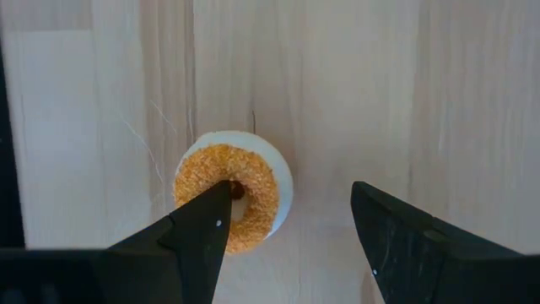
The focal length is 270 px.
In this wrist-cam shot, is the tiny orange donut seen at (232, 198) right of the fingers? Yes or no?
no
